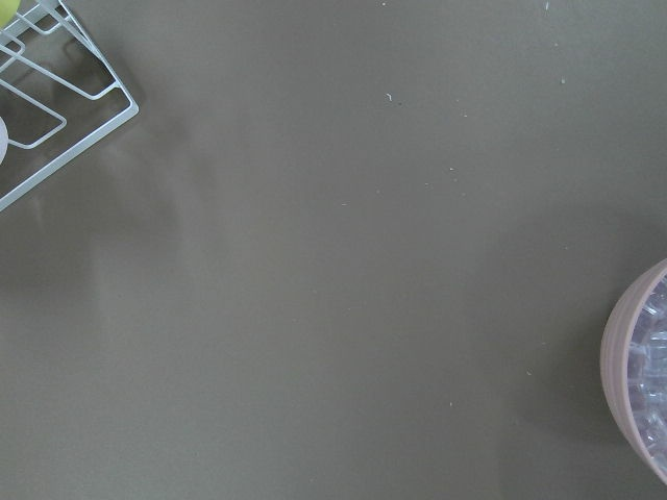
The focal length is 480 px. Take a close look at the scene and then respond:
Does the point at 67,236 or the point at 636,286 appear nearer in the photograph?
the point at 636,286

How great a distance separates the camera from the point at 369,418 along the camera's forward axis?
0.412 metres

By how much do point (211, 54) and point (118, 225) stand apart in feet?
0.571

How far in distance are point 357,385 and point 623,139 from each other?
316 mm

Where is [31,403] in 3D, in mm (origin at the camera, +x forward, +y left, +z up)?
(419, 262, -131)

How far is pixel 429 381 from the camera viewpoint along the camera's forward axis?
0.413m

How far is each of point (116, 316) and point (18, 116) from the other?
0.656ft

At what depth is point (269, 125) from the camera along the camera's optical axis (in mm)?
431

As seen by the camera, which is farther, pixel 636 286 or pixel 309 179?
pixel 309 179

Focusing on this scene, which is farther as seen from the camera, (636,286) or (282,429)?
(282,429)

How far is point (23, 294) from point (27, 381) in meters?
0.076

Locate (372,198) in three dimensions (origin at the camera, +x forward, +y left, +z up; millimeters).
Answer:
(425, -34, 48)

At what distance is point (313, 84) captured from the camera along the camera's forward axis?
43.3cm

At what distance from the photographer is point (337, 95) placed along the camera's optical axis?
0.432 metres

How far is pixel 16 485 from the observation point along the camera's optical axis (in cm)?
41.4

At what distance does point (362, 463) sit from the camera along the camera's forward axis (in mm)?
409

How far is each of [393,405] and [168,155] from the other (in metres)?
0.294

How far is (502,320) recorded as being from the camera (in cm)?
41.5

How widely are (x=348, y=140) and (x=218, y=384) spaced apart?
241mm

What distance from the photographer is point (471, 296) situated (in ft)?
1.367

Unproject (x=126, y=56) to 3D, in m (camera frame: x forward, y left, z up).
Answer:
(0.438, 0.188, 0.178)
